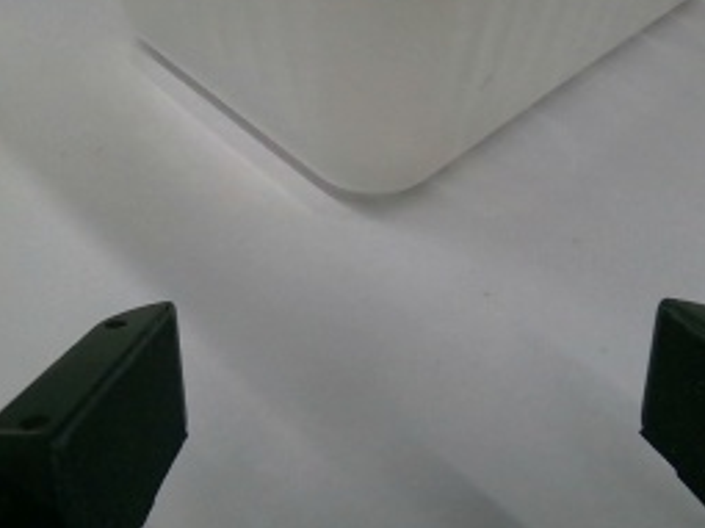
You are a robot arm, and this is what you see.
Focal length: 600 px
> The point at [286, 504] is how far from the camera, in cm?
roughly 12.0 centimetres
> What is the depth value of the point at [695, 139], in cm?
roughly 20.4 centimetres
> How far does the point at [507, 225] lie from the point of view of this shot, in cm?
roughly 17.3 centimetres
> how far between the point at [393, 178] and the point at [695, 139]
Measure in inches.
roughly 4.5 inches
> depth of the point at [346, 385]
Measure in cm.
roughly 13.8 centimetres
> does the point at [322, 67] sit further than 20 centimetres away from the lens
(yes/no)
no
